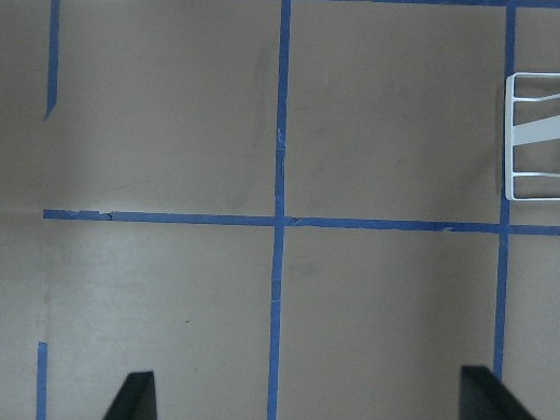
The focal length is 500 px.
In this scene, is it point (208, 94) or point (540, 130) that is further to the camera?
point (208, 94)

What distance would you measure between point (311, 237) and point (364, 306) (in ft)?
0.302

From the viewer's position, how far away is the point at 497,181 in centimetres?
53.4

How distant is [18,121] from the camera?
20.51 inches

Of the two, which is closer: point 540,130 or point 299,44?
point 540,130

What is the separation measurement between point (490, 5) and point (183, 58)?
0.327m

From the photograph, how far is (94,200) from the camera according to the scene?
52.6 cm

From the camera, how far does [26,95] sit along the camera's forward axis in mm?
520

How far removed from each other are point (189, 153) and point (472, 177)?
0.983 ft

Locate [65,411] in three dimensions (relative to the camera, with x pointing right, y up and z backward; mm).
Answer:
(-230, -216, -533)

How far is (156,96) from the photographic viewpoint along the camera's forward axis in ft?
1.715

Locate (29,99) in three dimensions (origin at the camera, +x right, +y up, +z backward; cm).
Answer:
(-26.5, 11.7, -52.0)

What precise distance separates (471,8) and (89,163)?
1.422ft

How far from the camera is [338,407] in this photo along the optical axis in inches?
21.21

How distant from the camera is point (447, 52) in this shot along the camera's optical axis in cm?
52.7

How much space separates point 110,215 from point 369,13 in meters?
0.347

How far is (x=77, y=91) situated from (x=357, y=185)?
312mm

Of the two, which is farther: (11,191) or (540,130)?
(11,191)

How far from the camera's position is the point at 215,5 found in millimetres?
520

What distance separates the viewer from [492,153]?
53.2 cm

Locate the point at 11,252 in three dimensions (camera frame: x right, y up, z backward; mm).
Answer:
(-286, -45, -526)
